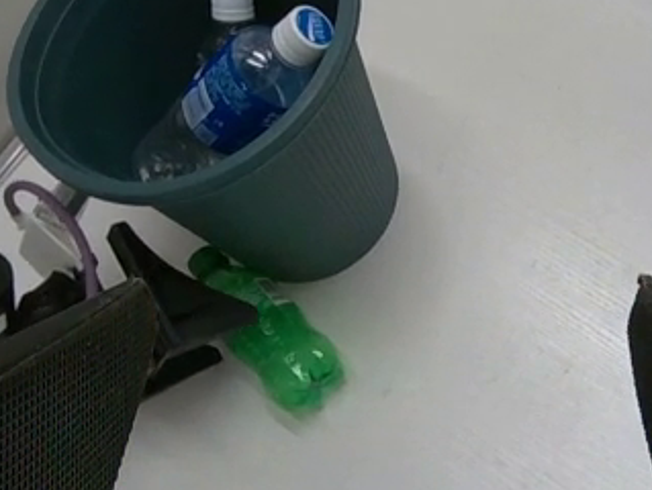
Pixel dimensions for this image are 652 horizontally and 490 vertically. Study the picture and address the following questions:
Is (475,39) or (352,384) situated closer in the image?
(352,384)

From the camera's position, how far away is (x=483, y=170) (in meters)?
0.672

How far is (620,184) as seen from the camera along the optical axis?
0.629 meters

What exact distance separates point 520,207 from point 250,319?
0.774 feet

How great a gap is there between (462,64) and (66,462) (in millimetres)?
650

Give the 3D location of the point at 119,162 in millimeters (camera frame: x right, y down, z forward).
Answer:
(-146, -60, 591)

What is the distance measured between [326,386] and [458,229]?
0.547 ft

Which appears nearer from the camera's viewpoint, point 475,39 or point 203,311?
point 203,311

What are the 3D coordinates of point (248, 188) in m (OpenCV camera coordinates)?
(-0.045, -0.034, 0.485)

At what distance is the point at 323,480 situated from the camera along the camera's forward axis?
0.619 metres

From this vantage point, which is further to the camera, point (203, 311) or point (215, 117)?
point (203, 311)

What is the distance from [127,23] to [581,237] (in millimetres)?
382

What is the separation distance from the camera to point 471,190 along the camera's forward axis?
670mm

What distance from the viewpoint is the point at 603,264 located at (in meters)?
0.609

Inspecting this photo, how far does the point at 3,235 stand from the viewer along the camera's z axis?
2.665ft

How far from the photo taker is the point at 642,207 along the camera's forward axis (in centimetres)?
61.6

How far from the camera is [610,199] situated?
62.7cm

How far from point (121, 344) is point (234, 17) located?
0.485 m

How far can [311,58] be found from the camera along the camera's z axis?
0.468 meters

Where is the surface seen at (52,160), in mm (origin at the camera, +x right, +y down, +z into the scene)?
(-161, -51, 494)

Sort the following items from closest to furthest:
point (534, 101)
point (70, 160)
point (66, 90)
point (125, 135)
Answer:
point (70, 160) < point (66, 90) < point (125, 135) < point (534, 101)

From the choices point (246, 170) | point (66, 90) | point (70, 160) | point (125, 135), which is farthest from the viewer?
point (125, 135)

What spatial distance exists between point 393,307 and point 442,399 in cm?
8.6
